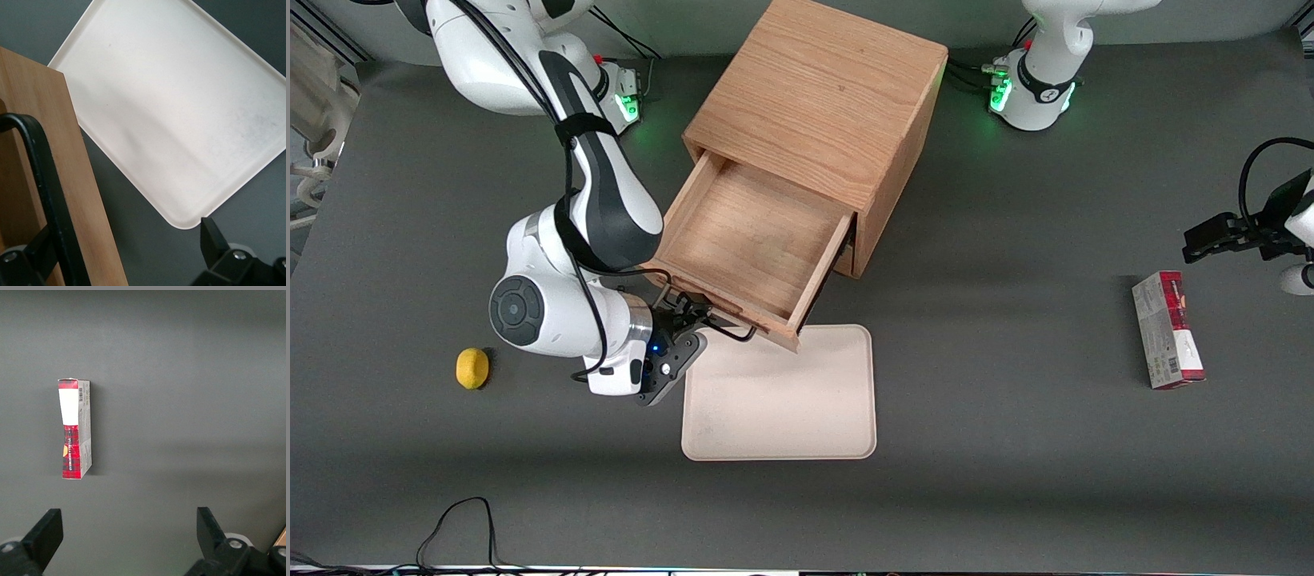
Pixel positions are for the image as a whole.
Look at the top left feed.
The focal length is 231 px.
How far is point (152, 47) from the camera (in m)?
0.370
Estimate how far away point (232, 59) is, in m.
0.334
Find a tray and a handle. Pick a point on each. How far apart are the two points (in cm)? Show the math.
Tray: pixel (190, 101), depth ≈ 35.9 cm
Handle: pixel (41, 161), depth ≈ 11.9 cm
Difference across the image ≈ 14.5 cm
Depth difference = 35.9 − 11.9 = 24.0 cm
Distance = √(difference across the image² + depth difference²) = √(14.5² + 24.0²) = 28.0 cm
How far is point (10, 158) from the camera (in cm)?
14.6
